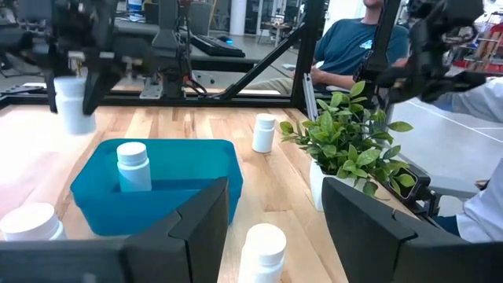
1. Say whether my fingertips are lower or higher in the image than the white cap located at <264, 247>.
higher
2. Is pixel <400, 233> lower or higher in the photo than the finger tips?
lower
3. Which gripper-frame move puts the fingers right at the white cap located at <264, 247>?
0.1 centimetres left / 10.3 centimetres down / 7.9 centimetres forward
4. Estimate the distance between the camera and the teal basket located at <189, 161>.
41.9 centimetres
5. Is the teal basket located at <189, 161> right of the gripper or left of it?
left
